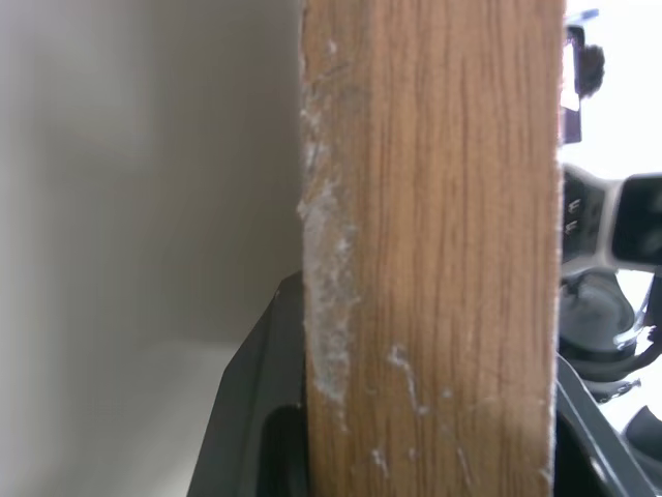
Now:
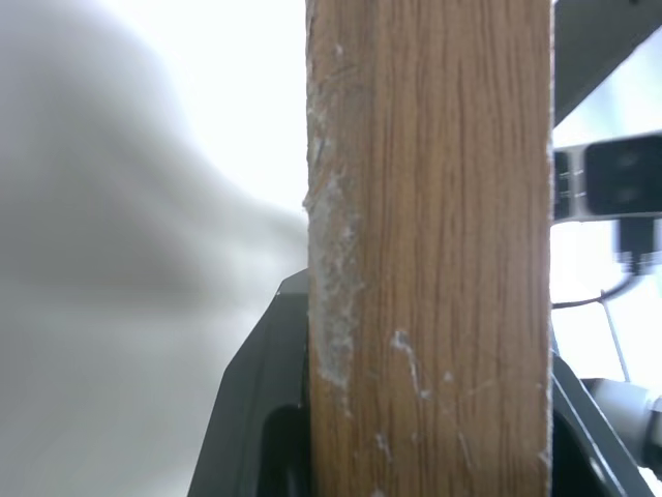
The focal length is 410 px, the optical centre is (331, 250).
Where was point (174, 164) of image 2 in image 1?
hidden
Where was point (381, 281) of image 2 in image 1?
moved
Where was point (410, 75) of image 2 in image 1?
moved
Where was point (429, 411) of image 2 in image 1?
moved
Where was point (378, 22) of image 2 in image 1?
moved
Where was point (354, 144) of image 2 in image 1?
moved
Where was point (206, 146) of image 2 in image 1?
hidden
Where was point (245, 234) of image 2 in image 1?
hidden
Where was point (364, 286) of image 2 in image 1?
moved
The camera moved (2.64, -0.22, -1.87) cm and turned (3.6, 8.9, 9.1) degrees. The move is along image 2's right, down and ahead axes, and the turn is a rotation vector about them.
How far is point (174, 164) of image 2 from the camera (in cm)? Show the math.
In image 1: hidden, so can't triangulate
Estimated depth ≈ 15.1 cm
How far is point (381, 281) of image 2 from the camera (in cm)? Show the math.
In image 1: it moved, so can't triangulate
Estimated depth ≈ 5.6 cm
